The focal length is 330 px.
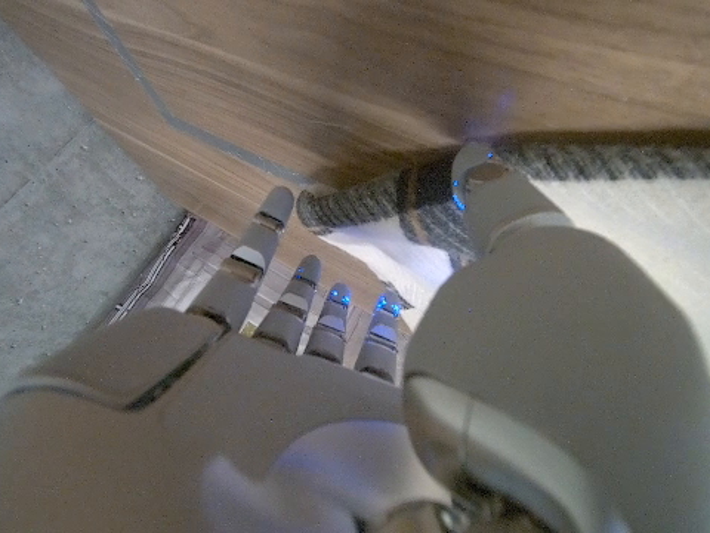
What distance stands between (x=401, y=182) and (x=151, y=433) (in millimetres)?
144

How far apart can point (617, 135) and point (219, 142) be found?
28.3 cm

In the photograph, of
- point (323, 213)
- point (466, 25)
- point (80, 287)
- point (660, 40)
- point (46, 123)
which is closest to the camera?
point (660, 40)

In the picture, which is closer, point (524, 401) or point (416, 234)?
point (524, 401)

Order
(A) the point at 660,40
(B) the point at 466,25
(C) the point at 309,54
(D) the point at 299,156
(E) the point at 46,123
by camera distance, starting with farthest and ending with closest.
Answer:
(E) the point at 46,123 → (D) the point at 299,156 → (C) the point at 309,54 → (B) the point at 466,25 → (A) the point at 660,40

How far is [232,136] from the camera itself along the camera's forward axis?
272 millimetres

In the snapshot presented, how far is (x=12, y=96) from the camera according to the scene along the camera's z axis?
1.247 ft

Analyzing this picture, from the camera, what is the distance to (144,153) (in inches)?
17.78

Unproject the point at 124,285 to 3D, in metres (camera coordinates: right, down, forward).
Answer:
(-0.411, 0.031, 0.582)

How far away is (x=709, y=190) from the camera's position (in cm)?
10.1

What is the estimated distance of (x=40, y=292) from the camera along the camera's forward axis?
0.483m

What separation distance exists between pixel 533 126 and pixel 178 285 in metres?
0.555

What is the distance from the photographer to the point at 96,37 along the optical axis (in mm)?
265

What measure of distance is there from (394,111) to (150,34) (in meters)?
0.182

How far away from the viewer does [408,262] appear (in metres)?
0.201

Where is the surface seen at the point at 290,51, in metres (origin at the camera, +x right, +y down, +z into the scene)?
(-0.032, -0.098, 0.165)

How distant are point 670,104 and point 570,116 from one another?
0.026 metres

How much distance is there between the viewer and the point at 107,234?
538 mm

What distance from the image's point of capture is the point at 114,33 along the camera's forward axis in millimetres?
244

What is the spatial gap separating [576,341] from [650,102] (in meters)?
0.096

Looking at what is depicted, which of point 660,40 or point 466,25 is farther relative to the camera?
point 466,25

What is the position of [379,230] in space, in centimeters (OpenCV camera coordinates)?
(1.3, -1.8, 18.4)
